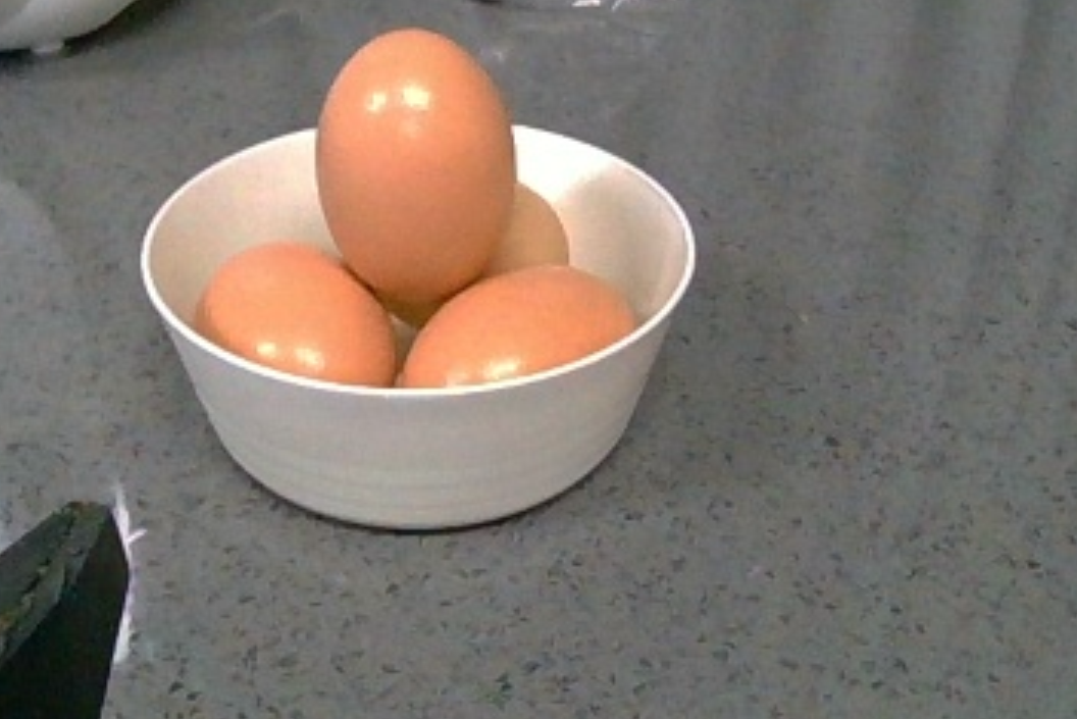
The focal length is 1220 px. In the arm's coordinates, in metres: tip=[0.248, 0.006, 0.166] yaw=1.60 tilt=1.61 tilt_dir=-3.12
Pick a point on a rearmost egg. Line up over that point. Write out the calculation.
Rearmost egg: pixel (533, 227)
Where the gripper would land: below the image
Error right in the image ≈ 0.000 m
Error up in the image ≈ 0.180 m
Image right, in the arm's axes = (cos(yaw), sin(yaw)) = (cos(1.60), sin(1.60)) = (-0.029, 1.000)
Image up, in the arm's axes = (-sin(yaw), cos(yaw)) = (-1.000, -0.029)
Move = error right × image right + error up × image up = 0.000 × (-0.029, 1.000) + 0.180 × (-1.000, -0.029) = (-0.180, -0.005) m
Goal = tip + move = (0.248, 0.006) + (-0.180, -0.005) = (0.068, 0.001) m
Length of the move = √((-0.180)² + (-0.005)²) = 0.180 m
Lined up before moving (within 0.02 m)? 0.180 ≥ 0.02, so no
